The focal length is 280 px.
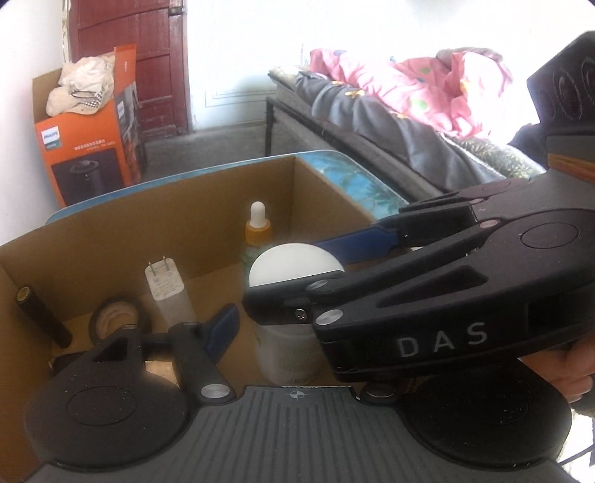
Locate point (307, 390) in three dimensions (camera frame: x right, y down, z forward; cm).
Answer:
(0.2, 3.6, 6.4)

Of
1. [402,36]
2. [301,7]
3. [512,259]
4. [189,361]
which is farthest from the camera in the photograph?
[402,36]

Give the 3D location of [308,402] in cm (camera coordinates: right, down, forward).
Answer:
(0.2, 3.7, 5.9)

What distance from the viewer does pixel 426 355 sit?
0.183 feet

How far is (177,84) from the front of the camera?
1476 mm

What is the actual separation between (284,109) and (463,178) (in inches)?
35.18

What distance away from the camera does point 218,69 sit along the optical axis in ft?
5.02

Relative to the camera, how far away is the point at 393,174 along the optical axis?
53.4cm

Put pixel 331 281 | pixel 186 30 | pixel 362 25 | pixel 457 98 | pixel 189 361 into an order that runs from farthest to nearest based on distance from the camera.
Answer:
1. pixel 362 25
2. pixel 186 30
3. pixel 457 98
4. pixel 331 281
5. pixel 189 361

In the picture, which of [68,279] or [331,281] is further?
[68,279]

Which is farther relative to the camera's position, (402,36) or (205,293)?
(402,36)

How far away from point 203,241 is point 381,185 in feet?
1.03

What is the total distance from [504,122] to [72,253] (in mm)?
906

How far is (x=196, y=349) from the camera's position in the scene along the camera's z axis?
3.22 inches

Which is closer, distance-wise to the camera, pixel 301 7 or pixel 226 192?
pixel 226 192

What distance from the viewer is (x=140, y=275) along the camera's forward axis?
0.765 ft

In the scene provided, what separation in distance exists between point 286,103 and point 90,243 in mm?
1060

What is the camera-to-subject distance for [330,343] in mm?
66

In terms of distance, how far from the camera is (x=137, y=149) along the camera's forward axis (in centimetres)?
117.8

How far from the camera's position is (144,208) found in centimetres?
20.1

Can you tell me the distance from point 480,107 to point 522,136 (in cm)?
17.9

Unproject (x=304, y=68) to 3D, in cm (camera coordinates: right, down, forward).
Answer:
(1.9, -67.0, 90.6)

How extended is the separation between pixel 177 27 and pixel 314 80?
1.21m
